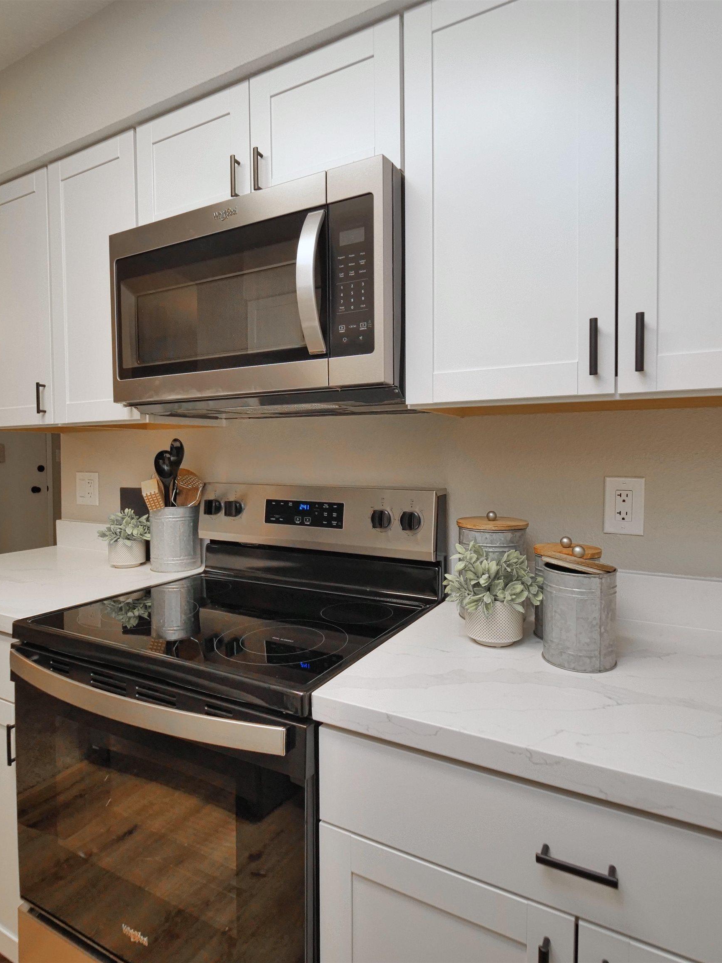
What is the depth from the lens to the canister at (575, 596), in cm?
87.2
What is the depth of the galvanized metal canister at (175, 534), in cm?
158.0
